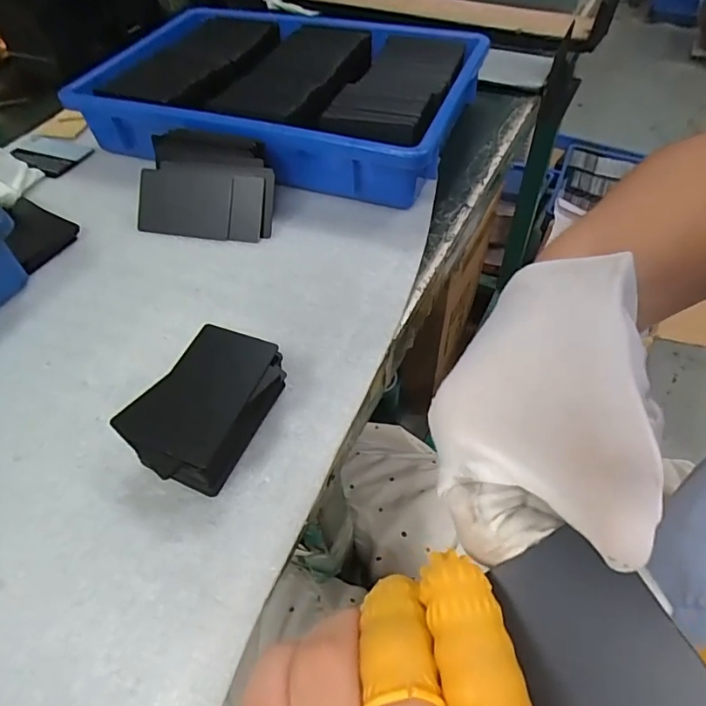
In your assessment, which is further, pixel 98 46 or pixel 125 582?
pixel 98 46

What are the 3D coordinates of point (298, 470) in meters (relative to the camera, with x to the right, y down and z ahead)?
(-0.032, 0.070, 0.296)

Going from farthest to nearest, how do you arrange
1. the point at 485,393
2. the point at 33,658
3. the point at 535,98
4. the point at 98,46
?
the point at 98,46, the point at 535,98, the point at 33,658, the point at 485,393

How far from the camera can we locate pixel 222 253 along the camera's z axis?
1.350 feet

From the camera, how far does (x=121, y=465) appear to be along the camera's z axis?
30.2 centimetres

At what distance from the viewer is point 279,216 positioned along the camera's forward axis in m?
0.432

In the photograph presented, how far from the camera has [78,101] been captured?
1.525 ft

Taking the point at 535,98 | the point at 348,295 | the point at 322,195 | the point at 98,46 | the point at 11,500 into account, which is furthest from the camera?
the point at 98,46

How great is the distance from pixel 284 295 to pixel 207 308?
5.9cm

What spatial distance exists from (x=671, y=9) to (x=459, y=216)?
7.702 feet

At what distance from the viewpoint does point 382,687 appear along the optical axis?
4.44 inches

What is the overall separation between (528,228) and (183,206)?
89.7 cm

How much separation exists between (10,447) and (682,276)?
1.243ft

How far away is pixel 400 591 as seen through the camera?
138 mm

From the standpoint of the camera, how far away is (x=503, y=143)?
0.492 m

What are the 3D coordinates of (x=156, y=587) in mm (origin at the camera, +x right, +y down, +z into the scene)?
(-101, 121, 258)

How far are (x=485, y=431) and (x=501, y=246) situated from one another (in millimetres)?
1071

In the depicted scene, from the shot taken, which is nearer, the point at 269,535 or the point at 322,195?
the point at 269,535

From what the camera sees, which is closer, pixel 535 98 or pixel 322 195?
pixel 322 195

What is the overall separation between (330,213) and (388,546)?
0.307 m

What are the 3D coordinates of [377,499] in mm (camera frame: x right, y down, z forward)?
(24, 140, 474)

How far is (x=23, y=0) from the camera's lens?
525 mm

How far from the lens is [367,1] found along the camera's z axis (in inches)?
27.07
